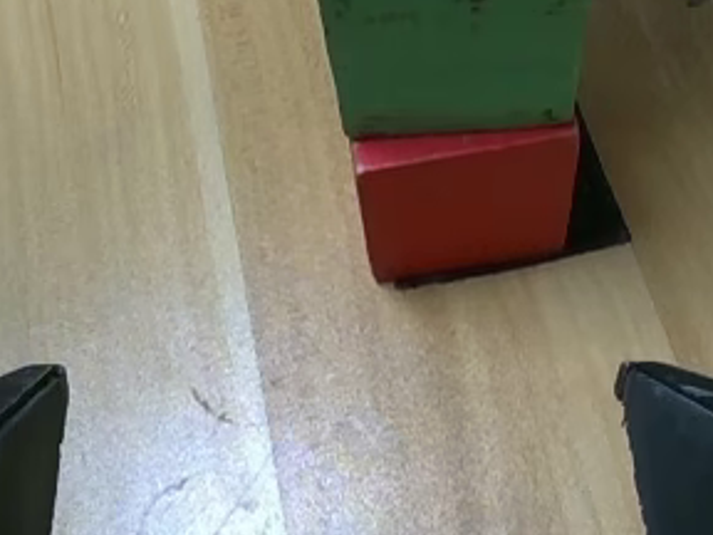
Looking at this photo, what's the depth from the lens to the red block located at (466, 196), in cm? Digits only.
18.7
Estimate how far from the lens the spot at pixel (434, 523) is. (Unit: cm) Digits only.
18.3
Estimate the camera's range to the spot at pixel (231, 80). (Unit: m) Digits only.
0.247
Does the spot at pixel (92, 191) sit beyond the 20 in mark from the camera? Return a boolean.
False
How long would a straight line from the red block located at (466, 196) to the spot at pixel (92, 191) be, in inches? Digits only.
3.8
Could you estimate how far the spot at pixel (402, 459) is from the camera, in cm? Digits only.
19.0
